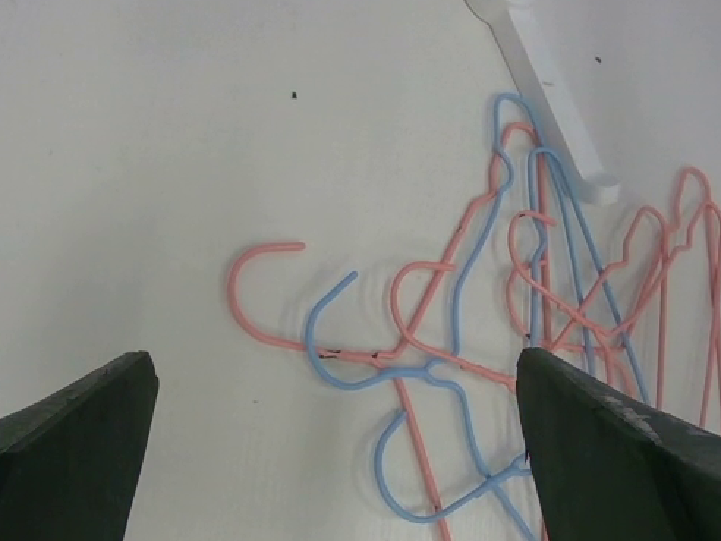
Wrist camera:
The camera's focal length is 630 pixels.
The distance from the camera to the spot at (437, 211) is 407 millimetres.
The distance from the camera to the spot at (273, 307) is 332 millimetres.
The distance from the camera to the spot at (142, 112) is 328 millimetres.
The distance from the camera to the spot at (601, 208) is 489 millimetres.
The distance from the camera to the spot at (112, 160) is 313 millimetres.
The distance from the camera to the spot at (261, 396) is 315 millimetres.
